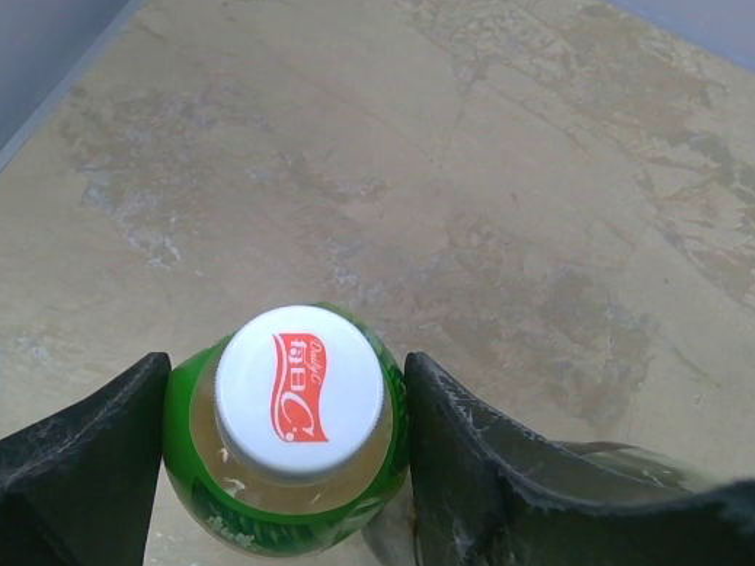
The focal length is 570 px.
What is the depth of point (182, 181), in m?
0.342
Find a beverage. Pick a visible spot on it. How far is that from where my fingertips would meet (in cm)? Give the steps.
Where the fingertips would meet: pixel (290, 366), depth ≈ 14.8 cm
Beverage: pixel (287, 418), depth ≈ 10.6 cm
Forward = object depth - fingertip depth = 10.6 - 14.8 = -4.2 cm
Right of the fingertips ≈ 0.2 cm
Down from the fingertips ≈ 0.3 cm
Straight-line distance = sqrt(forward^2 + right^2 + down^2) = sqrt((-4.2)^2 + 0.2^2 + 0.3^2) = 4.2 cm
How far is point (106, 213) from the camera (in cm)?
33.2
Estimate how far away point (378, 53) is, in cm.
38.2
